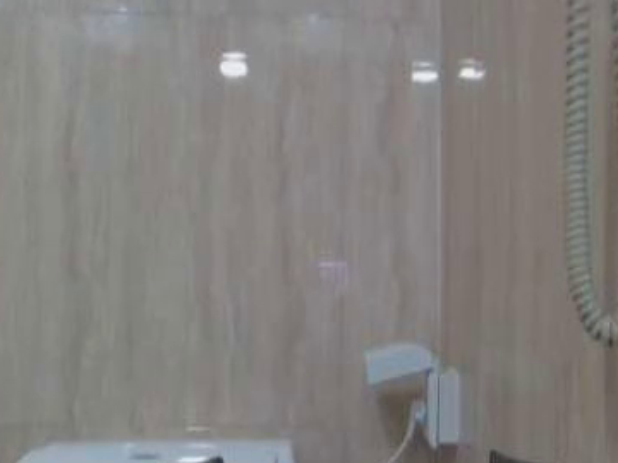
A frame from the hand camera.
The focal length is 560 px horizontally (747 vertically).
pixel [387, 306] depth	105 centimeters
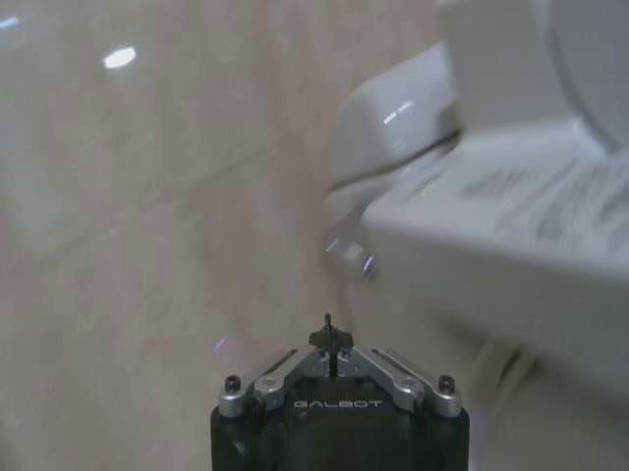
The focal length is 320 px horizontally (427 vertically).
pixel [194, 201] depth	37 centimeters
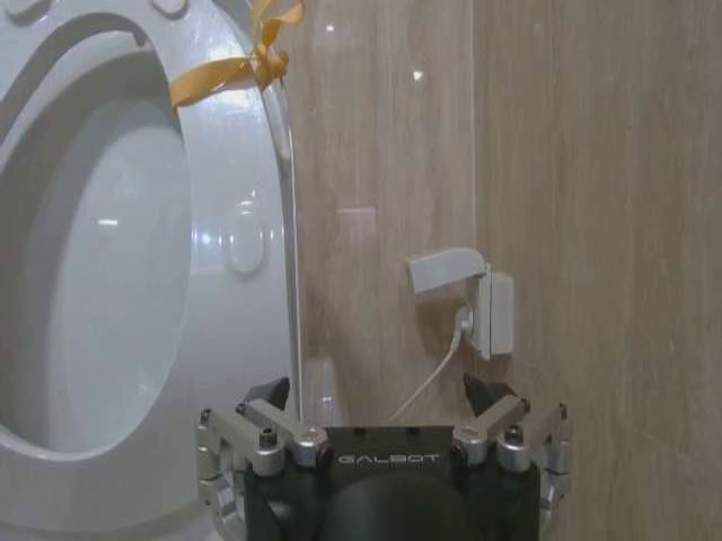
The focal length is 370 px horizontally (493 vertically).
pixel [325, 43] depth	69 centimeters
